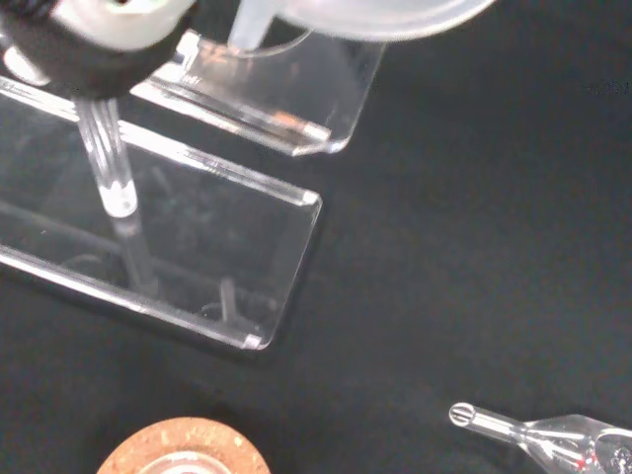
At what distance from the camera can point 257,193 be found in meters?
0.342

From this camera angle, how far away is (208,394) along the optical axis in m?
0.294

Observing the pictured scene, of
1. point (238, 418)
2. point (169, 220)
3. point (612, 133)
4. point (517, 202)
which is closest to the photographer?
point (238, 418)

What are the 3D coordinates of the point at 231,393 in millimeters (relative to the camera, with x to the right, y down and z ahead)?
(-43, 76, 296)

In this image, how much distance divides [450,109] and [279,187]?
128 mm

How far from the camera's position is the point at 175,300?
0.310 m

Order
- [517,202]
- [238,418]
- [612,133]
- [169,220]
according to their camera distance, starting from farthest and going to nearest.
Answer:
[612,133], [517,202], [169,220], [238,418]

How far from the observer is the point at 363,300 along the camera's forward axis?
327 mm

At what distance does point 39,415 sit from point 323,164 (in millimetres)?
197

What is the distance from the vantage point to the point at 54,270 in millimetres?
306

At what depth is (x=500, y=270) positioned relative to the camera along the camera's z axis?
349mm

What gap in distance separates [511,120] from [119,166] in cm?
24.8

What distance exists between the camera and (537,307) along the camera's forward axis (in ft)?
1.126

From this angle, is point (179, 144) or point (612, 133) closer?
point (179, 144)

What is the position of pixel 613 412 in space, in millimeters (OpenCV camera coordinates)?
(158, 93, 326)

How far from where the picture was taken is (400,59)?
0.399 meters

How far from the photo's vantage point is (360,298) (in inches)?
12.88

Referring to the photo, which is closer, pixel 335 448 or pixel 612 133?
pixel 335 448

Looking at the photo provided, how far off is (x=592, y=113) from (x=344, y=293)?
0.721 feet

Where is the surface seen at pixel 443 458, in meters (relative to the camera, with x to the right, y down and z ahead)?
(0.062, 0.110, 0.301)

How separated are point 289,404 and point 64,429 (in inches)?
4.09

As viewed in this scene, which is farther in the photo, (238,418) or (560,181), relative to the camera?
(560,181)
